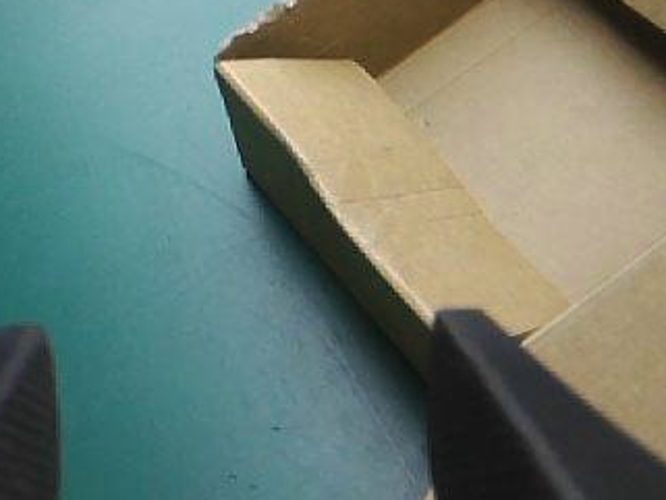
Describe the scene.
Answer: An open cardboard box with a rough, torn-looking edge sits on a teal-green surface. The part of its inside that can be seen looks empty. Two dark gripper fingers reach in from the bottom of the view.
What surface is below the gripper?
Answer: A smooth teal-green surface
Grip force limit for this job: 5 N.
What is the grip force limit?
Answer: The grip force limit is 5 N.
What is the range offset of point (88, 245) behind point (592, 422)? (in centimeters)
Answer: 47
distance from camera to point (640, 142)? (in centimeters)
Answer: 55
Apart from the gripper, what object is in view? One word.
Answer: Box
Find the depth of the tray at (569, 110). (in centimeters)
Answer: 56
